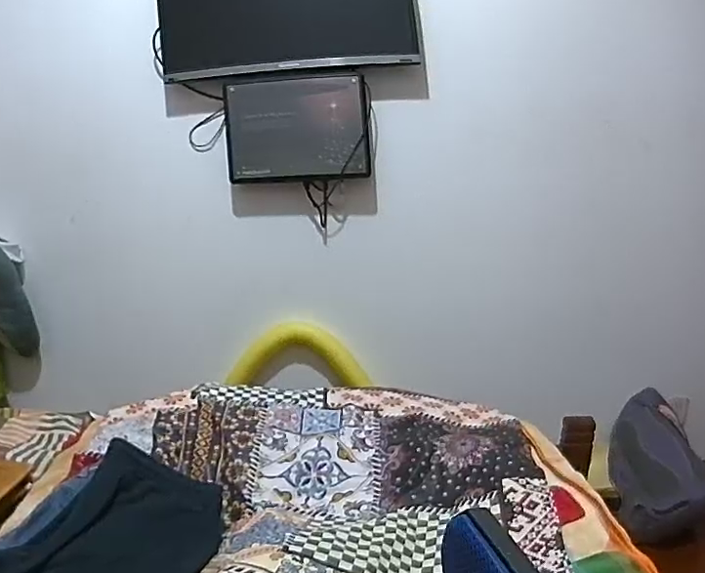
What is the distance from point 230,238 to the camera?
5.574ft

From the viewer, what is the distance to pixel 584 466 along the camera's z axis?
1.123 metres

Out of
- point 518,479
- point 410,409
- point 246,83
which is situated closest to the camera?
point 518,479

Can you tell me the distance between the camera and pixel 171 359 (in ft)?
5.768

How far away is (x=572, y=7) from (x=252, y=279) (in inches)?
49.80

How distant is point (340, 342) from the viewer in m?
1.738

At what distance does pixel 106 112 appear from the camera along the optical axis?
1643mm

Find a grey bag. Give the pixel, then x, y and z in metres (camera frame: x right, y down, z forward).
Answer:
(662, 472), at (0.887, 0.465, 1.463)

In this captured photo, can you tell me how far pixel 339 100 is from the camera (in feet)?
5.129

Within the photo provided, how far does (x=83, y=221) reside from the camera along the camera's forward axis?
5.557ft

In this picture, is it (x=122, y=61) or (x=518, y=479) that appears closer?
(x=518, y=479)

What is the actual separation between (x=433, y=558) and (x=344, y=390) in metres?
0.435

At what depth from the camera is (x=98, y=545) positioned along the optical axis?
2.041 feet

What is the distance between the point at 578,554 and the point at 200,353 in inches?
53.68

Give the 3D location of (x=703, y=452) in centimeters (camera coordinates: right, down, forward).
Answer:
(125.3, 50.6, 178.7)

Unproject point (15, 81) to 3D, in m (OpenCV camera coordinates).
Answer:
(-1.015, -0.684, 1.624)

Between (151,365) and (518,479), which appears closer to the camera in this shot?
(518,479)

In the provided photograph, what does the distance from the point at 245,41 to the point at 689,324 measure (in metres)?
1.553
